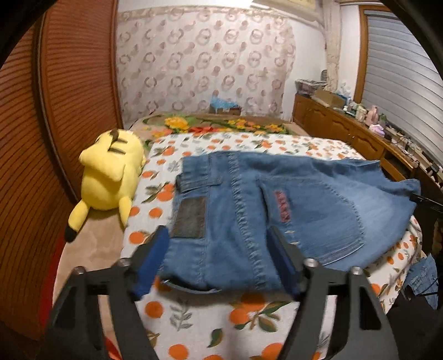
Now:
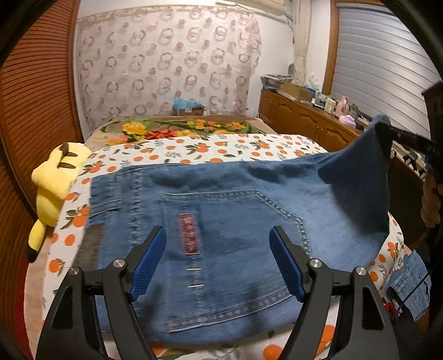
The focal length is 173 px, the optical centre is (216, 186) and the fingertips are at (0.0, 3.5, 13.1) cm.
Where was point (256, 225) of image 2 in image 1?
[325, 203]
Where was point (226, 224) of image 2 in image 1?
[307, 201]
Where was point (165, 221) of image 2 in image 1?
[266, 196]
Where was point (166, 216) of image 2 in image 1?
[267, 192]
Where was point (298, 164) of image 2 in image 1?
[346, 164]
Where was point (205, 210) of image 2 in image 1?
[291, 190]
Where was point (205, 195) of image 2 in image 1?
[288, 179]
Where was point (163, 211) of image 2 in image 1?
[262, 187]
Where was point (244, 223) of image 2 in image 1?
[318, 201]
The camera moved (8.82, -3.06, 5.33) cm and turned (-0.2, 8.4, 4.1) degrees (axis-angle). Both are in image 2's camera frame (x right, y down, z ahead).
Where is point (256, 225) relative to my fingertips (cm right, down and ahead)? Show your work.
Match in image 1: (325, 203)
Lens distortion: too large to triangulate
Depth by eye ≈ 19.5 cm
Right of the camera = (x - centre x) · depth / focal length = (256 - 216) · 19.5 / 173 = 4.5 cm
Down from the camera = (y - centre y) · depth / focal length = (225 - 186) · 19.5 / 173 = 4.4 cm
Offset = (right, down, depth) - fingertips = (4.5, 4.4, 19.5) - (0.0, 3.5, 13.1) = (4.5, 0.9, 6.4) cm
If I closed now, would that point be between the fingertips? no
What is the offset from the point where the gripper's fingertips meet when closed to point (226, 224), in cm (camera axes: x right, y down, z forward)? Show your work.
Match in image 1: (307, 201)
Lens distortion: too large to triangulate
Depth by eye ≈ 19.2 cm
Right of the camera = (x - centre x) · depth / focal length = (226 - 216) · 19.2 / 173 = 1.1 cm
Down from the camera = (y - centre y) · depth / focal length = (224 - 186) · 19.2 / 173 = 4.2 cm
Offset = (right, down, depth) - fingertips = (1.1, 4.2, 19.2) - (0.0, 3.5, 13.1) = (1.1, 0.7, 6.1) cm
If I closed now, would that point be between the fingertips? no
